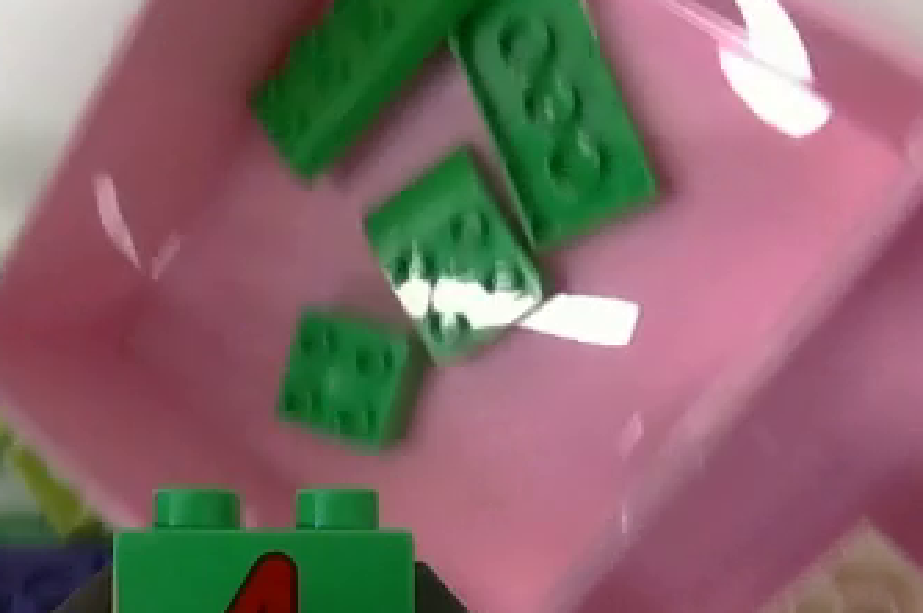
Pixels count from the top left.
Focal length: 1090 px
[request] Is the right half of the image free of the part of the pink tray seen at (888, 310)?
[reply] no
[request] Stitching this image onto the left end of a panorama, would the pink tray seen at (888, 310) sit nearer the stitch line than the far edge?
[reply] yes
